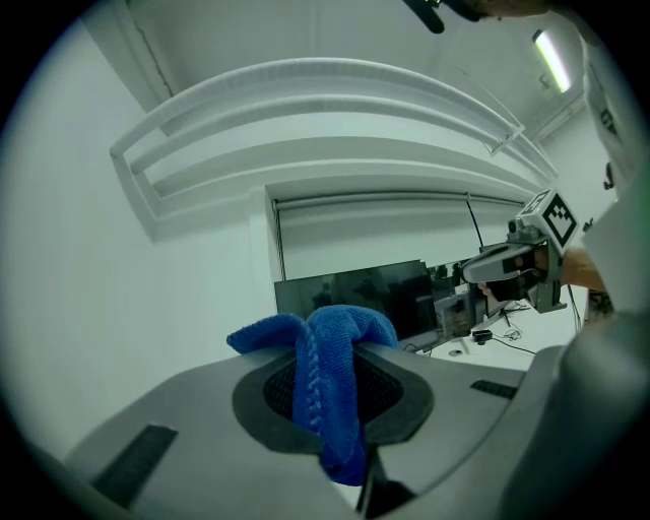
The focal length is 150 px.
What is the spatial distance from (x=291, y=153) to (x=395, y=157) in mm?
731

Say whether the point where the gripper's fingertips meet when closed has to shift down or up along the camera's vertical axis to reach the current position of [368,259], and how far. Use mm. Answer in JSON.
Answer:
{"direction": "up", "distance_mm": 65}

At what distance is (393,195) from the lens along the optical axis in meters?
1.072

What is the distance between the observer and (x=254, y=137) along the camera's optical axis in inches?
28.71

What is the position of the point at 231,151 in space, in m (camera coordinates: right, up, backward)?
(-0.575, 0.657, -0.715)

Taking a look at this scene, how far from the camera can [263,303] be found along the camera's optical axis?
68.8 cm

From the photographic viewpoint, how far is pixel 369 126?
2.662 ft

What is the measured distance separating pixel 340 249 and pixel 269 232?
0.453 metres

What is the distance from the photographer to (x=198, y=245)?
0.739m

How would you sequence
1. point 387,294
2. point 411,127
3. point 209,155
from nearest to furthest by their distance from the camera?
point 387,294 → point 209,155 → point 411,127

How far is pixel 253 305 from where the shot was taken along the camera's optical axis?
70.4 cm

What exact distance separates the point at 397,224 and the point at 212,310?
1297 millimetres

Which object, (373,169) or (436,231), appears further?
(436,231)

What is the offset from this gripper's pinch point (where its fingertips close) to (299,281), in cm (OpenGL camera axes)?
(-11.1, -2.2, -44.5)

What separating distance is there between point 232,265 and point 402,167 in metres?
1.247

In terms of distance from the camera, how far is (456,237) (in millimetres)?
1088

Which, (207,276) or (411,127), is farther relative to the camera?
(411,127)

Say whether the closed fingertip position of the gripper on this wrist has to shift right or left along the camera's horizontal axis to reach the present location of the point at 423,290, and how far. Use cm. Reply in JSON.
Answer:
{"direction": "right", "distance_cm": 39.1}

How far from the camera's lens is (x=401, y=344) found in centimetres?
52.4

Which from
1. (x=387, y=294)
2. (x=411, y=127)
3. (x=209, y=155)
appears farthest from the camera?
(x=411, y=127)

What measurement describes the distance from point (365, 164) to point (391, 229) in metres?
0.485

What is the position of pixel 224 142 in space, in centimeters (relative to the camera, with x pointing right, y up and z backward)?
(-63.7, 74.2, -70.9)

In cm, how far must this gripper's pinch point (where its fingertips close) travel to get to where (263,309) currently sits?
67.4

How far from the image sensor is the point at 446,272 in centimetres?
103.1

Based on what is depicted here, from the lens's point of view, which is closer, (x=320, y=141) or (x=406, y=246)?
(x=320, y=141)

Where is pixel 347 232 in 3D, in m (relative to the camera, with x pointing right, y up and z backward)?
(0.140, 0.198, -1.020)

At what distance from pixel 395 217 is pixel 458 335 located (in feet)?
2.874
